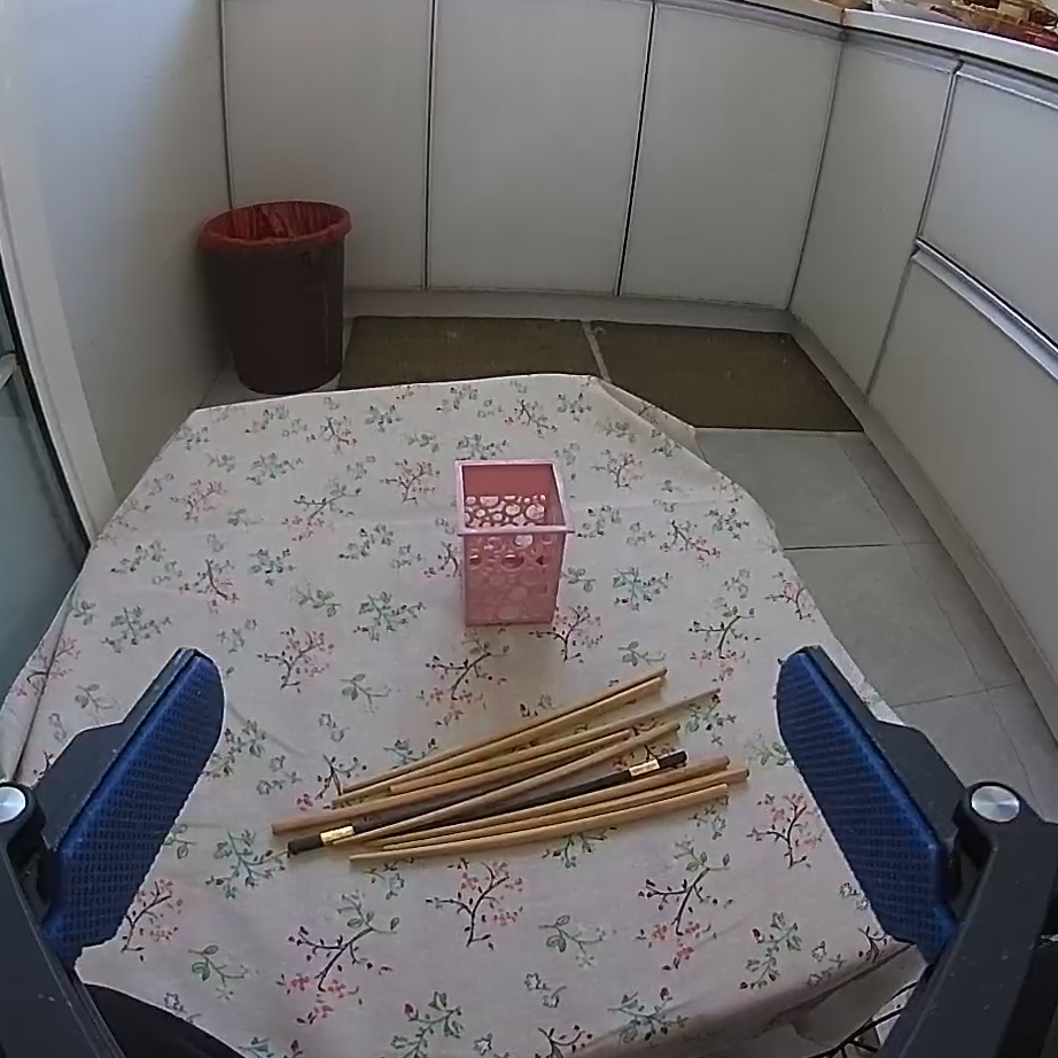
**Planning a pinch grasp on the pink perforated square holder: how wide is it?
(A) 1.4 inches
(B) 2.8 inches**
B

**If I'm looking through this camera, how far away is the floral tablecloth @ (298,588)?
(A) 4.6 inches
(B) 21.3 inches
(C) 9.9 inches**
B

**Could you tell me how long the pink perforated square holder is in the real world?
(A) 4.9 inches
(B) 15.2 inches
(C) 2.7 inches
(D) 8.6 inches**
A

